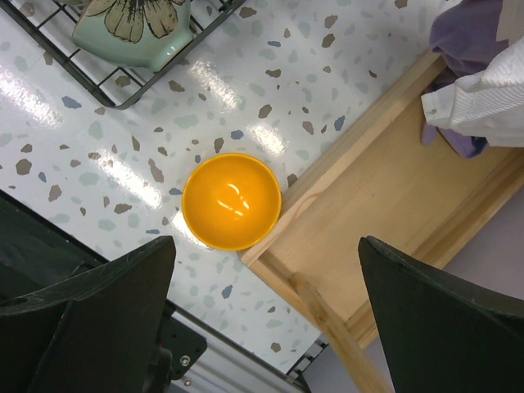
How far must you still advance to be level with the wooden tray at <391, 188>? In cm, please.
23.0 cm
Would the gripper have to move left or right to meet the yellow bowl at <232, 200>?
Left
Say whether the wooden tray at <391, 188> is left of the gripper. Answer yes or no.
No
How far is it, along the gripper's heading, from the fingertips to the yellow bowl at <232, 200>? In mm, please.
171 mm
